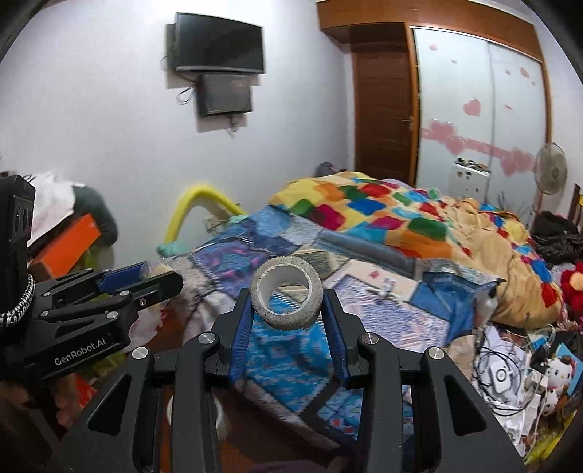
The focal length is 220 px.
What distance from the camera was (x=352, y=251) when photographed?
2.510 ft

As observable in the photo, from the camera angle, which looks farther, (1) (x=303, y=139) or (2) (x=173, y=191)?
(1) (x=303, y=139)

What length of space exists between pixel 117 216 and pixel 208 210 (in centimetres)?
62.2

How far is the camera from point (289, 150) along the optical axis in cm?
192.2

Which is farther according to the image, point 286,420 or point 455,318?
point 455,318

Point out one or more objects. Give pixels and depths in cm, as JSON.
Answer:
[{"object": "colourful checked blanket", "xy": [382, 214], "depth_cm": 86.2}]

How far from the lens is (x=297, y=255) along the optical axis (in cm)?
71.4

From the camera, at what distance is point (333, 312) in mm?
97

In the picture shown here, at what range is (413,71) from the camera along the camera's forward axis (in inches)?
54.85

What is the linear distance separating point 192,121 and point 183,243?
769 mm

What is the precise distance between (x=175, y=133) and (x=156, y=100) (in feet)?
0.793

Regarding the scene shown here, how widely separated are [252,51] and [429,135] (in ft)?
5.599

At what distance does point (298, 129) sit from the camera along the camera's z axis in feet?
6.356

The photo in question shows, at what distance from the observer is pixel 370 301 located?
51.0 centimetres

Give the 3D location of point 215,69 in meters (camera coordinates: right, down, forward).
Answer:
(-0.413, -1.041, 1.024)

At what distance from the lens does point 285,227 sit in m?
0.962

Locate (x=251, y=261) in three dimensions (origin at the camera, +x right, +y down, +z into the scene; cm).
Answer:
(-9.6, 5.9, 65.8)

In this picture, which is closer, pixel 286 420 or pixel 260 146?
pixel 286 420
